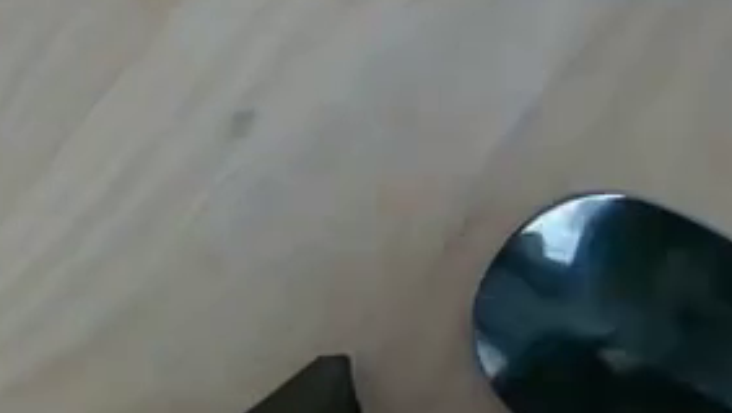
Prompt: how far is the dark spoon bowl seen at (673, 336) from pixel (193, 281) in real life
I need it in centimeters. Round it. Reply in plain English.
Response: A straight line from pixel (193, 281) to the dark spoon bowl seen at (673, 336) would be 5 centimeters long.

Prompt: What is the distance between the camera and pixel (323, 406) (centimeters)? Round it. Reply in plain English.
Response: The camera sees pixel (323, 406) at a depth of 9 centimeters.

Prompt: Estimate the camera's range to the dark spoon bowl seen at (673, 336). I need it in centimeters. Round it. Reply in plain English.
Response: Seen from the camera, the dark spoon bowl seen at (673, 336) lies at a depth of 9 centimeters.

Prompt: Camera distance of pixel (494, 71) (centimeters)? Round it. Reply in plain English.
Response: Measured from the camera, pixel (494, 71) is 10 centimeters away.

